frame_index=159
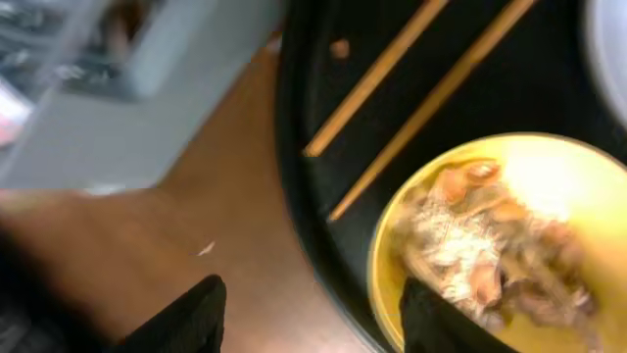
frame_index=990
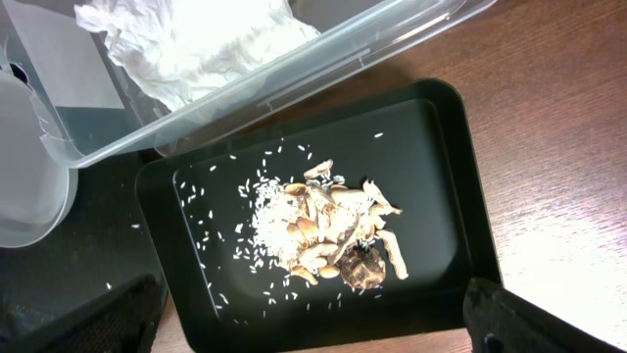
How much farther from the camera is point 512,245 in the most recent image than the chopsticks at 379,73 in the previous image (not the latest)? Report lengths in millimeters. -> 83 millimeters
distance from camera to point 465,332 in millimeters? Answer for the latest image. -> around 278 millimeters
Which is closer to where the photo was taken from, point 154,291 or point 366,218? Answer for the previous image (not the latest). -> point 366,218
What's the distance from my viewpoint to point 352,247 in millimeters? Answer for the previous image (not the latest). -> around 195 millimeters
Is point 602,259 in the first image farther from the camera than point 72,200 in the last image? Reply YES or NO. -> NO
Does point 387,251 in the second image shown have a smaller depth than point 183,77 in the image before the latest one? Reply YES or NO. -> NO
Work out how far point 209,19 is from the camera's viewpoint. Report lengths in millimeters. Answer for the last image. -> around 233 millimeters
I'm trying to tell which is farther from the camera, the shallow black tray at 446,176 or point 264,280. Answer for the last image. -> point 264,280
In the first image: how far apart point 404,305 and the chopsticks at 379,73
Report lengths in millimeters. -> around 130 millimeters
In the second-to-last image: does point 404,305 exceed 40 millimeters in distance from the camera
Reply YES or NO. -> YES
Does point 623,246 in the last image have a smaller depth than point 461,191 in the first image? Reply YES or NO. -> NO
